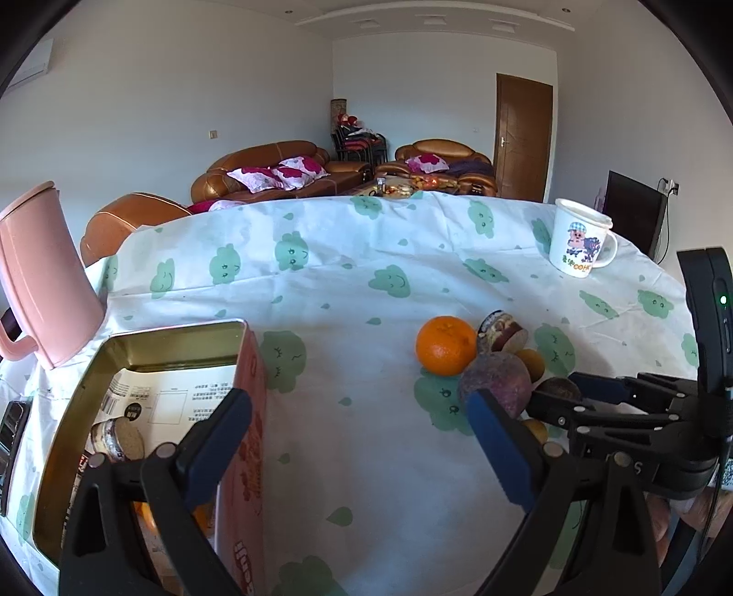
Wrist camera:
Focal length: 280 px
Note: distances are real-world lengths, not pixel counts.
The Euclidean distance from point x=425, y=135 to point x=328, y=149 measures 1.53 m.
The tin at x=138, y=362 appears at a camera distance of 0.19 m.
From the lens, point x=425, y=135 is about 3.52 m away.
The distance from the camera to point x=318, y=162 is 3.16 m.
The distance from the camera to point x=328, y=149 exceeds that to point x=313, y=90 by 0.71 m.
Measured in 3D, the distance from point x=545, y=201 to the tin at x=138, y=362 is 4.81 m.
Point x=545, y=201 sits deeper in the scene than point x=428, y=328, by 3.20 m.
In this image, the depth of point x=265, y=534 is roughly 0.11 m.
